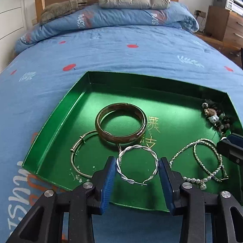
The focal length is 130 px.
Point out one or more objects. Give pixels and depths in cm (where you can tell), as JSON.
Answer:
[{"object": "green tray", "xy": [63, 116], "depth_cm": 20.8}, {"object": "wide brown bangle", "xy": [120, 122]}, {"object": "twisted silver hoop", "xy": [137, 164]}, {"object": "thin silver bangle", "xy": [79, 153]}, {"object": "dark bead bracelet", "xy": [216, 116]}]

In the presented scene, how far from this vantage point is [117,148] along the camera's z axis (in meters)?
0.176

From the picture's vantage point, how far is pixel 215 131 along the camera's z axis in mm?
183

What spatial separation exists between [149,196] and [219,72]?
1.404 ft

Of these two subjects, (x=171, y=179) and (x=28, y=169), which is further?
(x=28, y=169)

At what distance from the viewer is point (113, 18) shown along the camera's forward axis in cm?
74.5

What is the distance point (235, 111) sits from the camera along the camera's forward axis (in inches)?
6.64

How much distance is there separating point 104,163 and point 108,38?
581 millimetres

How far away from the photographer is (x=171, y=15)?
2.401 ft

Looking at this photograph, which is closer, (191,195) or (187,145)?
(191,195)

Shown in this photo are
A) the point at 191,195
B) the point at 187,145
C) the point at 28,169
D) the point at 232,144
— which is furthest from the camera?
the point at 187,145

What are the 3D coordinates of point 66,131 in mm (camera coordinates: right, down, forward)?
(-89, 16, 199)

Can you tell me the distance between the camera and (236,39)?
859 mm

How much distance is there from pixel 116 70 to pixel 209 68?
0.311 m

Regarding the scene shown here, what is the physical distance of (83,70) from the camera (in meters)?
0.331

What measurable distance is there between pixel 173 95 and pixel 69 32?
95.8 centimetres

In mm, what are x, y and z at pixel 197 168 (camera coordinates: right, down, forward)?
(99, 62, 147)

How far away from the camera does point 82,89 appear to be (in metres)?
0.254
